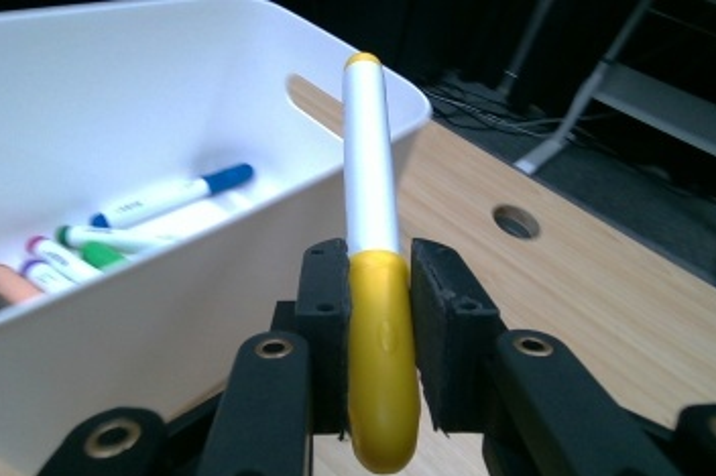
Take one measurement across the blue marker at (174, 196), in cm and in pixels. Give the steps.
Real size ≈ 12.8 cm
Opposite edges: (93, 224), (253, 171)
Apparent size = √((253 - 93)² + (224 - 171)²) = 169 px
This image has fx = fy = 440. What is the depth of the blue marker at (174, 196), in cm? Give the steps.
Distance from the camera = focal length · real size / apparent size = 440 · 12.8 / 169 = 33.3 cm
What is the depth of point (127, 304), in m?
0.145
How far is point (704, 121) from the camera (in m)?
1.626
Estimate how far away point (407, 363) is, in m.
0.087
